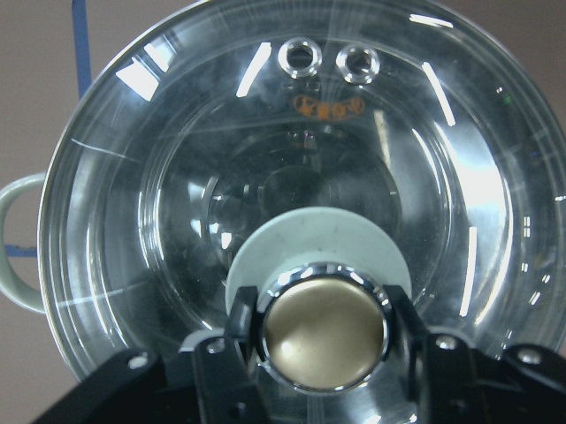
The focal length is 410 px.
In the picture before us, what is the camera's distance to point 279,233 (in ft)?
0.489

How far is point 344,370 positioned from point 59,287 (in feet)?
0.442

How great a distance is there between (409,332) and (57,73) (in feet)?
0.953

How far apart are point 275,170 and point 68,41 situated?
7.03 inches

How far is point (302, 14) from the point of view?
163 millimetres

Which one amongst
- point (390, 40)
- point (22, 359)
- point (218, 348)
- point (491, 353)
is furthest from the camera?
point (22, 359)

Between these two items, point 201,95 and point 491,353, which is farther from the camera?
point 491,353

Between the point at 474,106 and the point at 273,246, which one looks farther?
the point at 474,106

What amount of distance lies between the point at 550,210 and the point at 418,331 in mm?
115

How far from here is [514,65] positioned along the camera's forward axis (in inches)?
6.45

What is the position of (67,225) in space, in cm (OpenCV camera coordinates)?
(-9.9, 0.7, 18.3)

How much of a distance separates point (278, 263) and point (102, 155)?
0.096 m

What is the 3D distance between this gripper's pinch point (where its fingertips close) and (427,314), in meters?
0.106

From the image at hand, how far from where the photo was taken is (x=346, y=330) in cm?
12.7

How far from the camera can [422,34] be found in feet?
0.537

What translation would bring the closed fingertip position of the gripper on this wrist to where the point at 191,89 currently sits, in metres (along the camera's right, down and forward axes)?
(-0.056, -0.093, 0.026)

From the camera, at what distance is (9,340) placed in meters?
0.330

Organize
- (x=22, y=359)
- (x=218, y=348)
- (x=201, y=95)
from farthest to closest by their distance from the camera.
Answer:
(x=22, y=359)
(x=201, y=95)
(x=218, y=348)

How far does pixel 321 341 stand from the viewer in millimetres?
128

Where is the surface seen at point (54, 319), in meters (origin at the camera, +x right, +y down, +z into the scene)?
(-0.105, 0.048, 0.183)

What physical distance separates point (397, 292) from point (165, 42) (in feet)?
0.420

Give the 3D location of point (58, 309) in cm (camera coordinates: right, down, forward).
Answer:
(-10.4, 4.5, 18.5)

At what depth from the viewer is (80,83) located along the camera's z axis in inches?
11.41

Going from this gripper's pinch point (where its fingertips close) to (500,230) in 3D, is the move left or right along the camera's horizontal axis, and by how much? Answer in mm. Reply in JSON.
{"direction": "right", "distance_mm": 94}

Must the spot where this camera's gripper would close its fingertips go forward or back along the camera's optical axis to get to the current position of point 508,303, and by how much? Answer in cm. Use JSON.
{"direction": "forward", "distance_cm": 4.9}

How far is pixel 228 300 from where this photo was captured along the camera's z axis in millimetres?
153

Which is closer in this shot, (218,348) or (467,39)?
(218,348)
